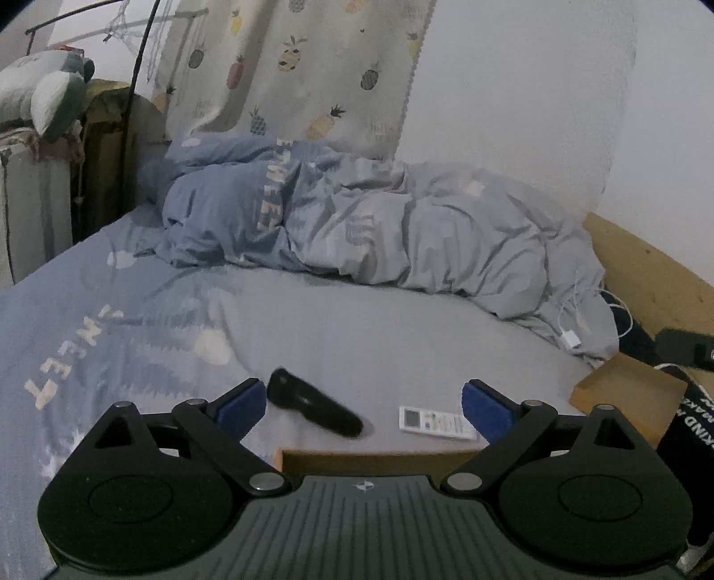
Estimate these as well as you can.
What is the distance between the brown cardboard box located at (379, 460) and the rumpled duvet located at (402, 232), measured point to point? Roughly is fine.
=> Around 0.67 m.
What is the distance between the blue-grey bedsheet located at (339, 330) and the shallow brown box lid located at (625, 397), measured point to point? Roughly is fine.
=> Around 0.68 m.
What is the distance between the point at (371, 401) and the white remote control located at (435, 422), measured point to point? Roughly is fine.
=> Around 0.10 m.
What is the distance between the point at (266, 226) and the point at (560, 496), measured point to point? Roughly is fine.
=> Around 0.81 m.
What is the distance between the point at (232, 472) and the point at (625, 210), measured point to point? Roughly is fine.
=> Around 1.59 m.
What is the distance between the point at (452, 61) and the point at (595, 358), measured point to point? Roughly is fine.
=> Around 1.14 m.
